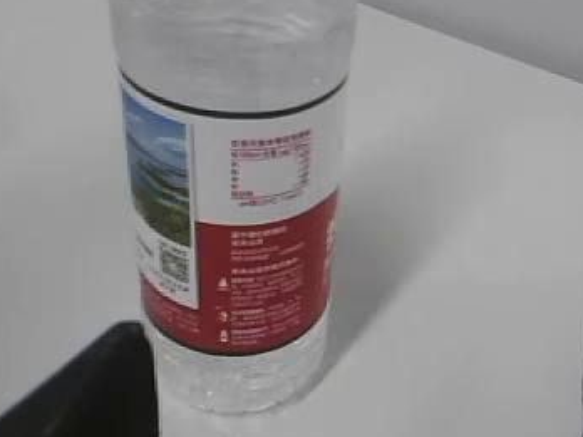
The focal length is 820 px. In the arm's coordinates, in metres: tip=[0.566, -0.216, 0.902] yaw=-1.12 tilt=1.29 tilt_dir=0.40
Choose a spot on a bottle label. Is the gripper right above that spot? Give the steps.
Bottle label: pixel (233, 190)
Spot straight below the gripper: below the image
Offset right in the image ≈ -0.028 m
Offset up in the image ≈ 0.094 m
Image right, in the arm's axes = (cos(yaw), sin(yaw)) = (cos(-1.12), sin(-1.12)) = (0.436, -0.900)
Image up, in the arm's axes = (-sin(yaw), cos(yaw)) = (0.900, 0.436)
Move = offset right × image right + offset up × image up = -0.028 × (0.436, -0.900) + 0.094 × (0.900, 0.436) = (0.072, 0.066) m
Goal = tip + move = (0.566, -0.216) + (0.072, 0.066) = (0.638, -0.150) m
Length of the move = √(0.072² + 0.066²) = 0.098 m
Lined up (within 0.02 m)? 0.098 ≥ 0.02, so no
